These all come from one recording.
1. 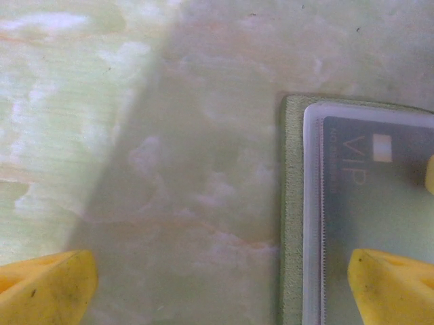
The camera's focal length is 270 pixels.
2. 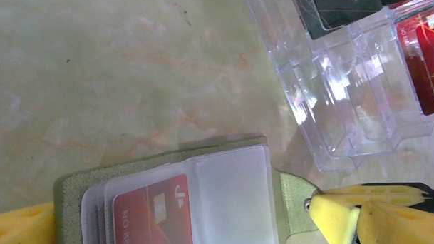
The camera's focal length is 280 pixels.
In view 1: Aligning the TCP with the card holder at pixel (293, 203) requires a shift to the right.
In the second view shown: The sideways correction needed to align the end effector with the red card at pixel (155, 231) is 0.9 inches to the left.
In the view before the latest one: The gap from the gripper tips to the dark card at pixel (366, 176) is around 2.6 inches.
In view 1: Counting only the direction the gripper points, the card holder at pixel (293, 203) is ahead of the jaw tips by 0.7 inches.
